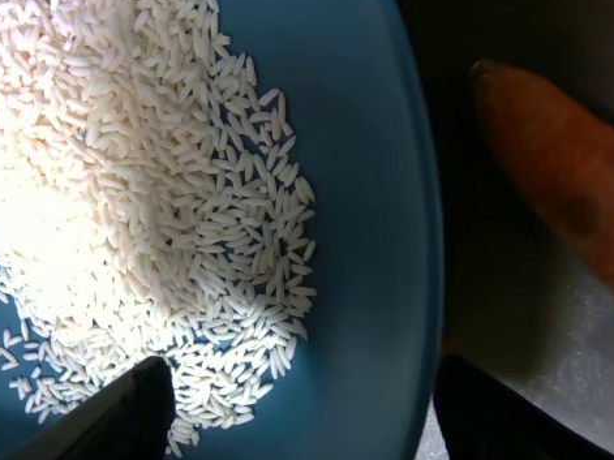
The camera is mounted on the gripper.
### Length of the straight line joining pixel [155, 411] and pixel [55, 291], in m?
0.06 m

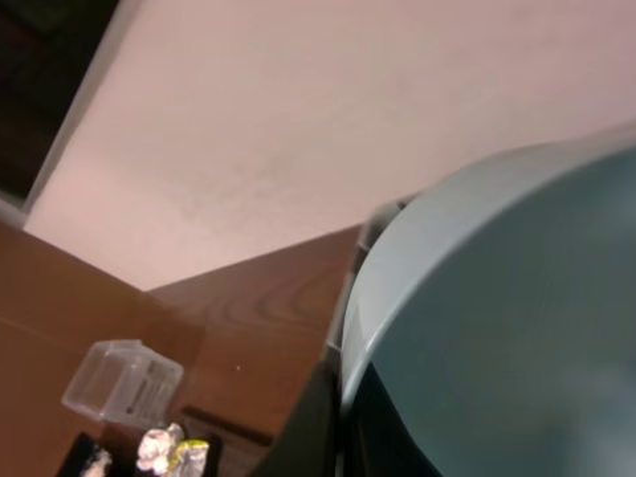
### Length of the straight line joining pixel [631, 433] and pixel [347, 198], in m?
0.43 m

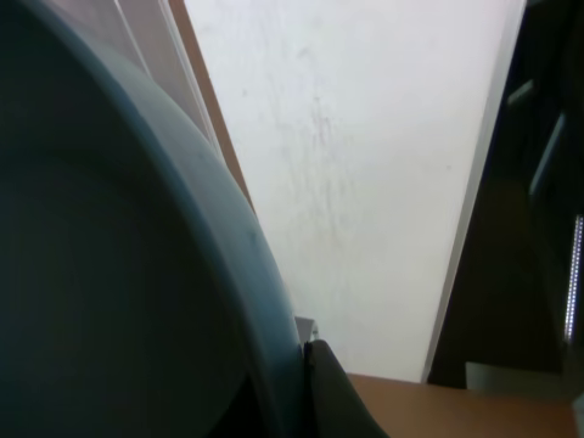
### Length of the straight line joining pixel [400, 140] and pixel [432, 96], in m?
0.08 m

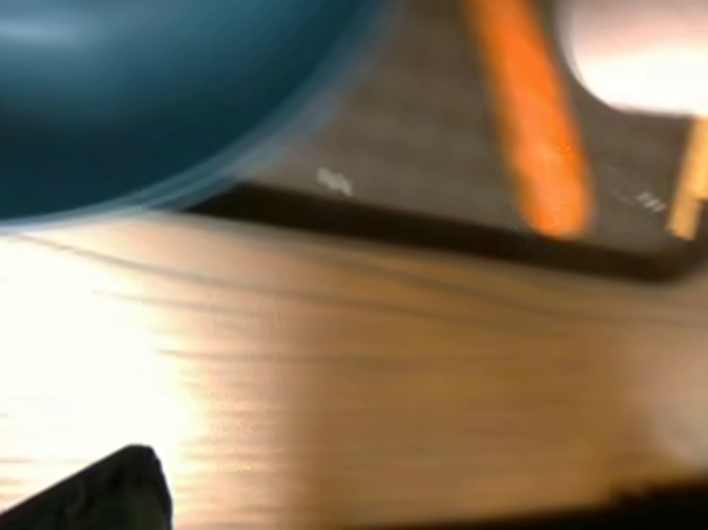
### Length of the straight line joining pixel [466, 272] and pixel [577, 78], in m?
0.09 m

